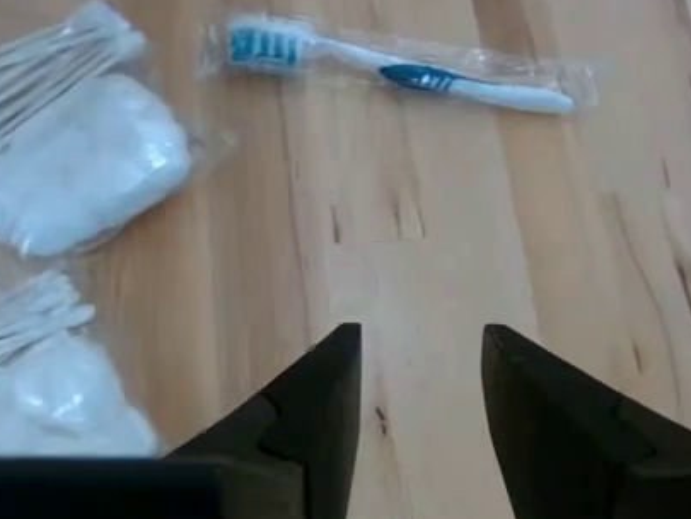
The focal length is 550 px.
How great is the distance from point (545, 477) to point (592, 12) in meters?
0.28

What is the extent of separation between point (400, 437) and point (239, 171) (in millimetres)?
122

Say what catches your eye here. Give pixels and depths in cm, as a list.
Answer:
- wrapped blue-and-white toothbrush (396, 67): 24.3 cm

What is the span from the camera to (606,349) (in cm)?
23.6

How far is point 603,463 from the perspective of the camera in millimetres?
60

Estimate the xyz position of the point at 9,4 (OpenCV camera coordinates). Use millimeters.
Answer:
(-135, -103, 226)

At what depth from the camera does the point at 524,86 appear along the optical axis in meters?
0.26

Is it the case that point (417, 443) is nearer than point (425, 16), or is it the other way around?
point (417, 443)

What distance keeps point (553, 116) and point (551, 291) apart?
0.09 meters

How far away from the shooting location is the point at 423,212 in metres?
0.24

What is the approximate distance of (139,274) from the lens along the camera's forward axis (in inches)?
8.22

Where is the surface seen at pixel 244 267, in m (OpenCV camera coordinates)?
(-0.038, 0.003, 0.216)

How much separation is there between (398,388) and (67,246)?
13.1 centimetres

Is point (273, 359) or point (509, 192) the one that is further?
point (509, 192)

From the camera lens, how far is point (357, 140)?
0.783 feet

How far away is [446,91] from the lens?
9.97 inches

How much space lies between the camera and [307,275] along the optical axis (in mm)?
220

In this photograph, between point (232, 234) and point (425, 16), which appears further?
point (425, 16)
